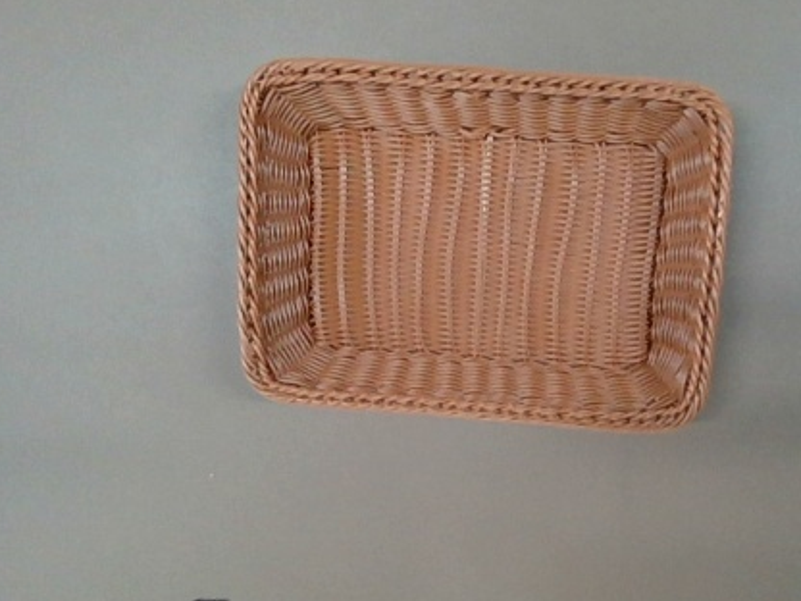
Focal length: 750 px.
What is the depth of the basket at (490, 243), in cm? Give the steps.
Physical size ≈ 34.4 cm
Edges: (240, 228), (720, 260)
Apparent size = √((720 - 240)² + (260 - 228)²) = 481 px
Depth = focal length × physical size / apparent size = 750 × 34.4 / 481 = 53.6 cm
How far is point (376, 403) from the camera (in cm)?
55.3
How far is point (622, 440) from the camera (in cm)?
61.1
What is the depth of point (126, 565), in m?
0.650
